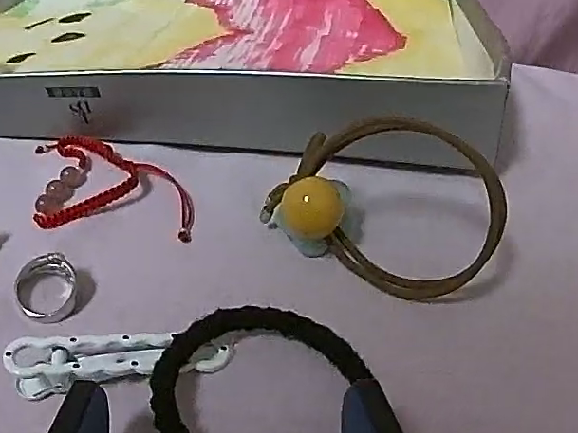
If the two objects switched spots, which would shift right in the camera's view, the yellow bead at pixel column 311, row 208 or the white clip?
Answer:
the white clip
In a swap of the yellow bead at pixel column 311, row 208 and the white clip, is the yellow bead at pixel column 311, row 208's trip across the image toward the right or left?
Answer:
left
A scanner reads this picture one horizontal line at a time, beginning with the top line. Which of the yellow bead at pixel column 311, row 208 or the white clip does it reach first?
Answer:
the yellow bead
